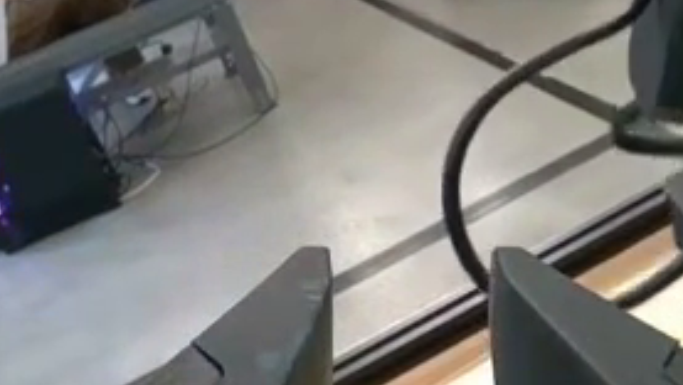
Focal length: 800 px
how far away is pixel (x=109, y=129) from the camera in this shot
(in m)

3.31

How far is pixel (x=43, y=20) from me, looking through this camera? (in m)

3.46

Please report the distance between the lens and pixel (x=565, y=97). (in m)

2.55

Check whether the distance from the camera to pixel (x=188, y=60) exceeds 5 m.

No.

